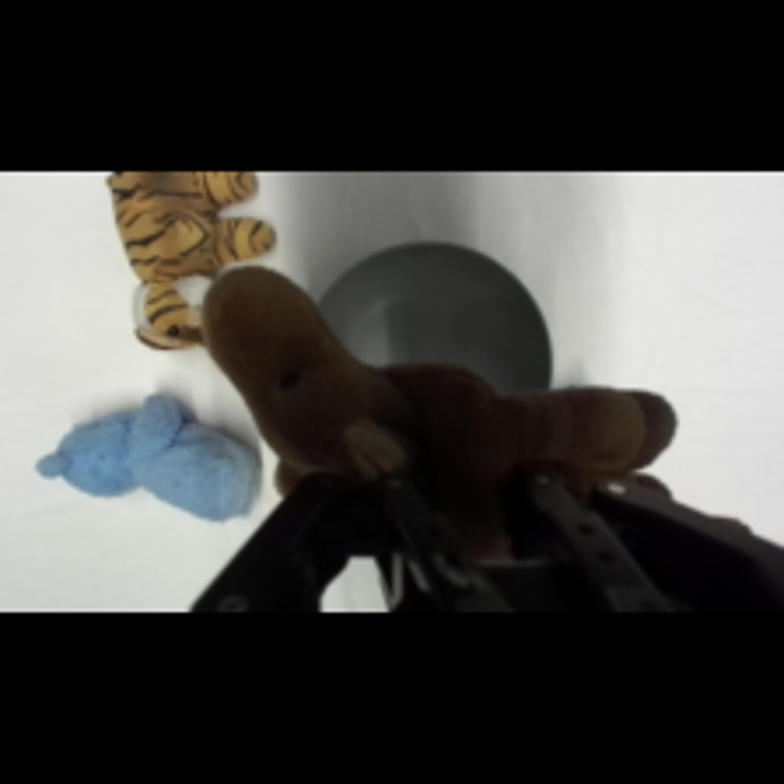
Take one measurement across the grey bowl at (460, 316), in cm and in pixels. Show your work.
True size ≈ 15.2 cm
Edges: (329, 288), (549, 332)
Size in the image = √((549 - 329)² + (332 - 288)²) = 224 px
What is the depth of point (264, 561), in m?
0.088
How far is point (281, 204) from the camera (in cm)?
31.4
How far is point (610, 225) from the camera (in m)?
0.332
